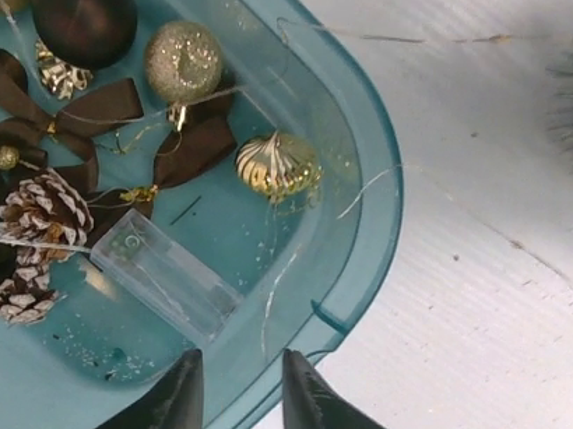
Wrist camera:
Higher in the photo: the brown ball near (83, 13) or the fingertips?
the brown ball near (83, 13)
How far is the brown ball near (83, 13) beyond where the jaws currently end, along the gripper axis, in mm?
~170 mm
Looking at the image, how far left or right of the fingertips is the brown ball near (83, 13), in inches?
left 2.8 in
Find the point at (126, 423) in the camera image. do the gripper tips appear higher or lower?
higher
